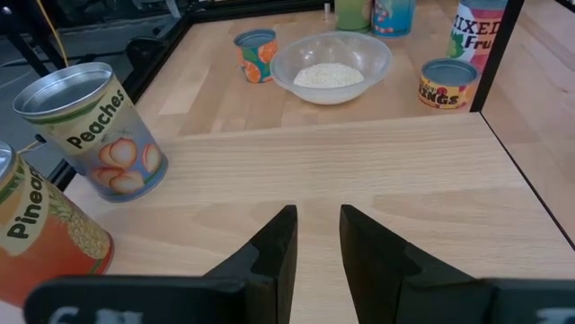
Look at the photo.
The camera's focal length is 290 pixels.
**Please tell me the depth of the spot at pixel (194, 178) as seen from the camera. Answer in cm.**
26.6 centimetres

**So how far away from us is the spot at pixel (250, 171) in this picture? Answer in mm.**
264 millimetres

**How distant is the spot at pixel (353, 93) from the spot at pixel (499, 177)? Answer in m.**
0.177 metres

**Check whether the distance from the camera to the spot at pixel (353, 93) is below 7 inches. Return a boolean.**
false

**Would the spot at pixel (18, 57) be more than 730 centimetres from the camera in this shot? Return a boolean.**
false

